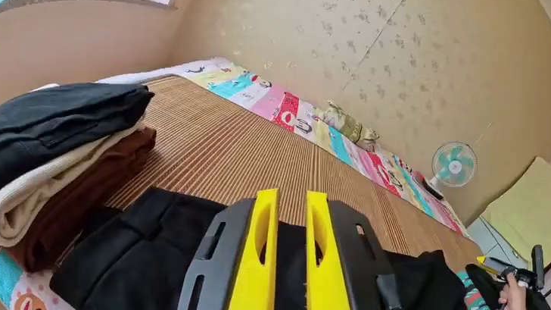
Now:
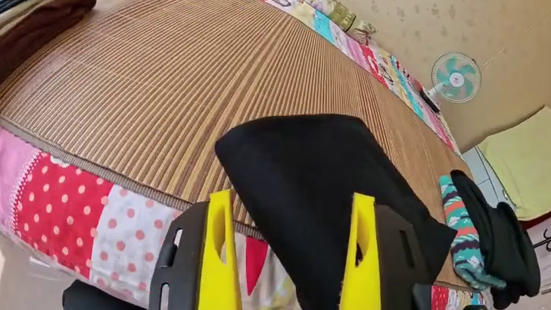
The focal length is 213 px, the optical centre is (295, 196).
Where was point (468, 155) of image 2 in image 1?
[474, 228]
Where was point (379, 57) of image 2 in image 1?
[386, 161]
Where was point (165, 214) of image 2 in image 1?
out of view
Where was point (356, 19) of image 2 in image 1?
[363, 128]
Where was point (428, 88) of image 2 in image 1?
[429, 178]
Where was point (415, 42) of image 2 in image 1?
[414, 138]
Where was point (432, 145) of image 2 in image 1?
[445, 242]
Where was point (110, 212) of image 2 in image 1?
out of view
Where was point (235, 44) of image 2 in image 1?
[291, 201]
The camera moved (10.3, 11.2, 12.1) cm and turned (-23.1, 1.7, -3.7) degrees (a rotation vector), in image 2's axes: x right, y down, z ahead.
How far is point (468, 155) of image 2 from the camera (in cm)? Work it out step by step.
Match in image 1: (474, 228)
Lens distortion: too large to triangulate
Depth: about 166.4 cm
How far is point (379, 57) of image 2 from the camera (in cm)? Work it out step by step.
Match in image 1: (386, 161)
Lens distortion: too large to triangulate
Depth: about 101.2 cm
